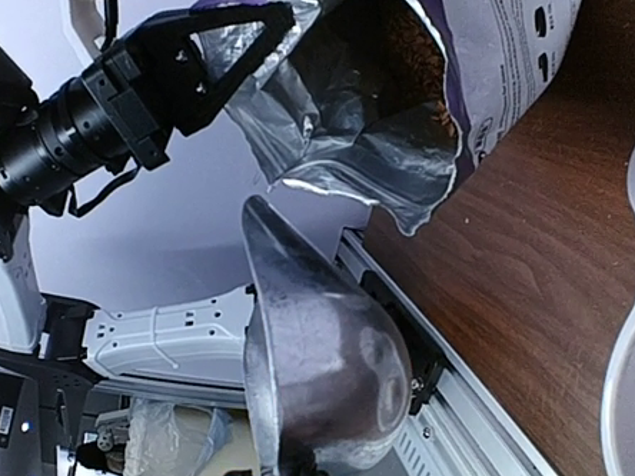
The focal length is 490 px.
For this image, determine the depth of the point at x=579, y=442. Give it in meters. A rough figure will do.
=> Approximately 0.25 meters.
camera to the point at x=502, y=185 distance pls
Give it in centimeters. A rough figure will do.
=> I'd say 38 centimeters.
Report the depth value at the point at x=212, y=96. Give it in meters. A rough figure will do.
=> I'd estimate 0.25 meters.
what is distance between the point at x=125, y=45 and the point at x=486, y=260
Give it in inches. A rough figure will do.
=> I'd say 12 inches.
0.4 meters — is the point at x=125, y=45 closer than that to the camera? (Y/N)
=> Y
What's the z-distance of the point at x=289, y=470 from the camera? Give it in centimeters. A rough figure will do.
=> 9 centimeters, roughly.
